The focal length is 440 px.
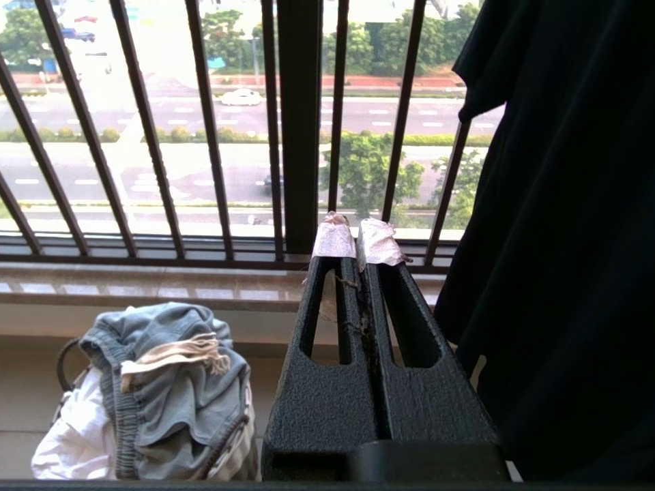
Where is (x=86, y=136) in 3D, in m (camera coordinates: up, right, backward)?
(0.272, -0.598, -1.079)

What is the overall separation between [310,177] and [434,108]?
34.0 cm

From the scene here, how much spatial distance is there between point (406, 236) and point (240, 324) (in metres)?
0.541

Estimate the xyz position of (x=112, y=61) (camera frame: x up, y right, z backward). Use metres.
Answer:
(0.403, -0.469, -0.949)

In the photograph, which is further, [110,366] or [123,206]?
[123,206]

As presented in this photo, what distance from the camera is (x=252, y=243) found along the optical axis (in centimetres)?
132.2

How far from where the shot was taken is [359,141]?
1.062m

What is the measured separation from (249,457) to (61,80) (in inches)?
35.76

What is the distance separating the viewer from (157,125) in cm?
106.1

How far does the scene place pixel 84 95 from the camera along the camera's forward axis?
100.9 cm

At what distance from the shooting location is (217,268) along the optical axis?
1314mm

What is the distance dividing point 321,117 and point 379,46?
206 mm

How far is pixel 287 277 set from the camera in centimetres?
128.6

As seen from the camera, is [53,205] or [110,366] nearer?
[110,366]

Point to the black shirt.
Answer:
(614, 238)

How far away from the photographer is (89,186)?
119.6 cm

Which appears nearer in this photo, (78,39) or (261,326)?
(78,39)

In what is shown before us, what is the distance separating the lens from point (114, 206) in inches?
48.02
